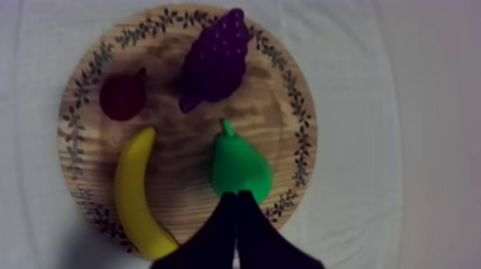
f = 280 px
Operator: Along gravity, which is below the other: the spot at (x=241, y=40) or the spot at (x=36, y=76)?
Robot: the spot at (x=36, y=76)
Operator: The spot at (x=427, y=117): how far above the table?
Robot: approx. 5.3 cm
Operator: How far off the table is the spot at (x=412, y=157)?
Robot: approx. 2.0 cm
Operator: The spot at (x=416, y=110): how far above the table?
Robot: approx. 3.4 cm
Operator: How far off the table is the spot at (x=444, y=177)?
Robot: approx. 8.1 cm
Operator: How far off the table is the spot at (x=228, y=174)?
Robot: approx. 4.5 cm
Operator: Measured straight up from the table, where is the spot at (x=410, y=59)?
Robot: approx. 3.6 cm
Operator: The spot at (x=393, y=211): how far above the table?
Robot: approx. 0.0 cm
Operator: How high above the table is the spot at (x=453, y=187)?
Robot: approx. 9.9 cm
